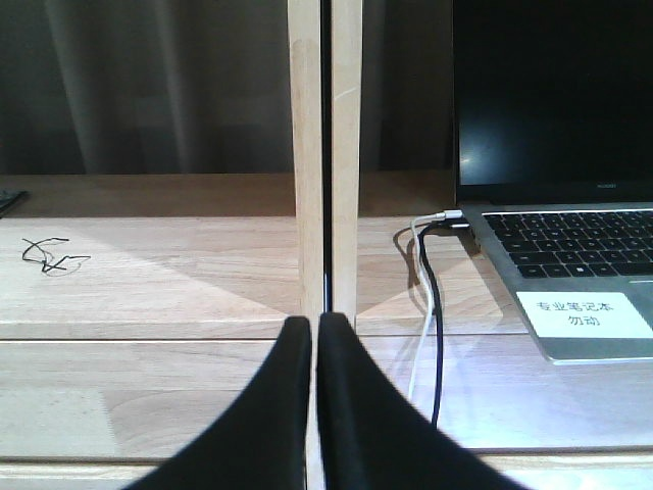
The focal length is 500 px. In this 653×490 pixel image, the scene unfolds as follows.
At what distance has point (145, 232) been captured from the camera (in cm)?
51.2

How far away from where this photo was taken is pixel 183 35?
66.6 centimetres

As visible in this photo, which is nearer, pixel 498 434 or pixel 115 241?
pixel 498 434

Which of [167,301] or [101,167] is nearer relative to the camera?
[167,301]

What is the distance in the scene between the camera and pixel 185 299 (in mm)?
409

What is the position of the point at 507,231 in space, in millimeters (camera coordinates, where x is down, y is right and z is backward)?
(7, 180, -473)

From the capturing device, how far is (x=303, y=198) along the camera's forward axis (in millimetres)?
334

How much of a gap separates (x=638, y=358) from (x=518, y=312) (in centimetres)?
7.7

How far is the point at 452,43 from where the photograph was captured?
0.521 metres

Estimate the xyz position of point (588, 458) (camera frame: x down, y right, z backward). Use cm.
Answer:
(21.1, 24.6, -45.6)

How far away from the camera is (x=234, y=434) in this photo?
7.1cm

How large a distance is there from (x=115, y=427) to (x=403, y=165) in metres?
0.490

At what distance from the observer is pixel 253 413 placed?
0.076 metres

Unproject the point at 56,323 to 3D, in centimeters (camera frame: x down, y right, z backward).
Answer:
(7.5, -19.6, -38.7)

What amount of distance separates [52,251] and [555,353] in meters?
0.435

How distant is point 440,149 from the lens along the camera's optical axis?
0.716 metres

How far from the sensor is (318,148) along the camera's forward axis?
1.047 ft

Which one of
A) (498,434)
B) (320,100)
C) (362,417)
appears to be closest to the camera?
(362,417)

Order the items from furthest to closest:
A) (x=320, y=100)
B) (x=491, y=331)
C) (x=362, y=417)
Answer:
(x=491, y=331) → (x=320, y=100) → (x=362, y=417)

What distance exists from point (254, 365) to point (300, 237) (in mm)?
125

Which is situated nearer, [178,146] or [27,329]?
[27,329]

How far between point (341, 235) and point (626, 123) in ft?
1.188

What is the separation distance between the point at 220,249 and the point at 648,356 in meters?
0.345
